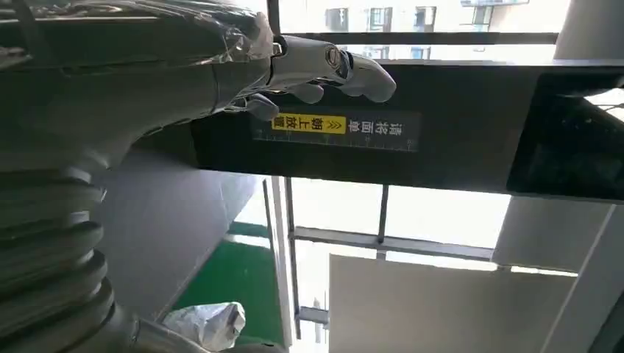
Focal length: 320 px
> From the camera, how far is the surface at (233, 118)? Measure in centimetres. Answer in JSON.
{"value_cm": 43.5}
